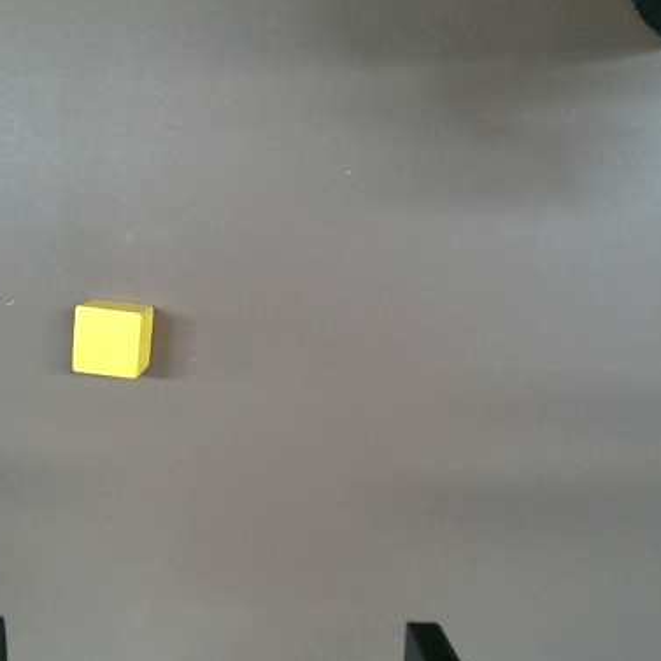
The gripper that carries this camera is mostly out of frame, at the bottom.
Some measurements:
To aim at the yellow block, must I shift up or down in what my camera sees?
Up.

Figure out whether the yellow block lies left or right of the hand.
Left.

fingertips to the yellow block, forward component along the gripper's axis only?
Around 34.1 cm.

